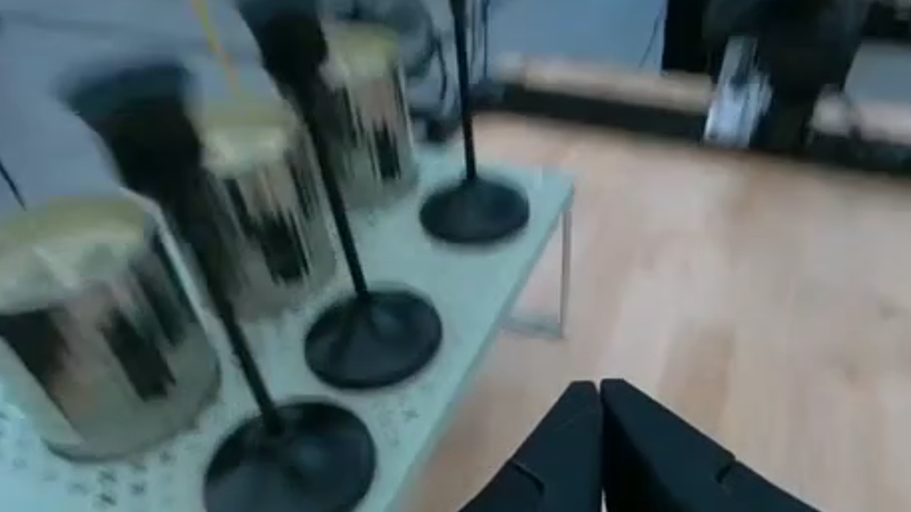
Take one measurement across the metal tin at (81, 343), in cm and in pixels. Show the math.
True size ≈ 11.0 cm
Edge pixels: (23, 212), (130, 453)
Size in pixels = √((130 − 23)² + (453 − 212)²) = 264 px
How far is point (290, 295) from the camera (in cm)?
33.9
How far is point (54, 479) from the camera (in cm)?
26.6
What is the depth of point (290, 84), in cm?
29.3
